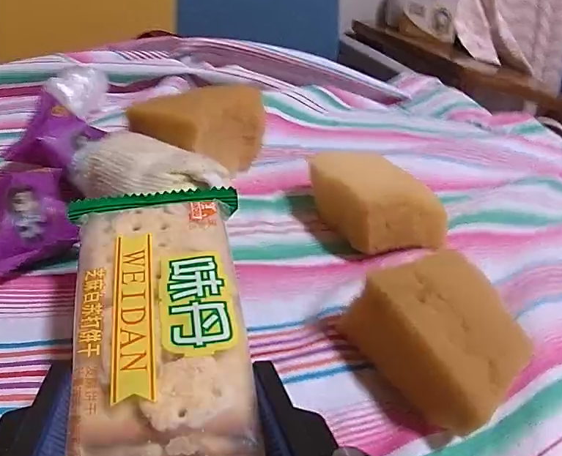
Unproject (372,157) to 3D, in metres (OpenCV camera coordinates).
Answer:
(0.058, -0.043, 0.274)

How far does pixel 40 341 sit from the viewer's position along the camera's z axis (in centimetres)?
14.4

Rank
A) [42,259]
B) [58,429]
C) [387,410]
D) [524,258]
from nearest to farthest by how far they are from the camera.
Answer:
1. [58,429]
2. [387,410]
3. [42,259]
4. [524,258]

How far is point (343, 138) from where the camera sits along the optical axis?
0.388m

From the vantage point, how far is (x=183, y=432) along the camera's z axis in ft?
0.303

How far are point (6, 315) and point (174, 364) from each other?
0.303 feet

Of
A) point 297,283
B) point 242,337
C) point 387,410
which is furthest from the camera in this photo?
point 297,283

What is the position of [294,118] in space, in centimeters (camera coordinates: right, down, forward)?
(1.4, -9.5, 39.0)

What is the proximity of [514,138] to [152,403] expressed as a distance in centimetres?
55.6

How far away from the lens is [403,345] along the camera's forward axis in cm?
15.4

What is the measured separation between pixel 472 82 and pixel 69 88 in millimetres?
847

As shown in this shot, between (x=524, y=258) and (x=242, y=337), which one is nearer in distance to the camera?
(x=242, y=337)

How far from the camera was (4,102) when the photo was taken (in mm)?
345

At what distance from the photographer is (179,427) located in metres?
0.093

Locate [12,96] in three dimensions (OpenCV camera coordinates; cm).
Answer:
(-24.6, -13.1, 35.7)

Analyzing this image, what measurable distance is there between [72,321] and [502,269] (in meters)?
0.243

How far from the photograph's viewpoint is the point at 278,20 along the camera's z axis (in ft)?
2.992

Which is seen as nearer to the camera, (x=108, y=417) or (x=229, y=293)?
(x=108, y=417)

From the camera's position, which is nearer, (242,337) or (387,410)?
(242,337)

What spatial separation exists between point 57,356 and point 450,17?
1249mm

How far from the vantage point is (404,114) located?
0.501m

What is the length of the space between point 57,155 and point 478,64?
1.064 meters

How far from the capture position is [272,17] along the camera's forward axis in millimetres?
906
